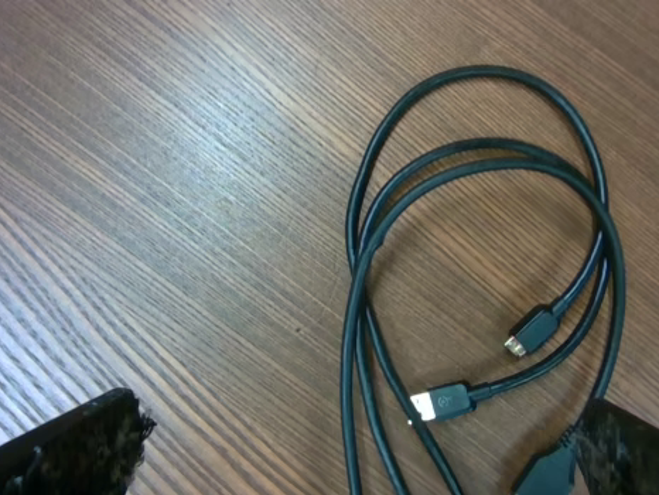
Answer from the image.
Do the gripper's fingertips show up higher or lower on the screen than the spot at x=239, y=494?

higher

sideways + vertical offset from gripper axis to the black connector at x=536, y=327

right by 81 mm; down by 53 mm

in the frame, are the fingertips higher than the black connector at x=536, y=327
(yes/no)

no

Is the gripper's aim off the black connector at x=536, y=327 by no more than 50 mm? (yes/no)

no

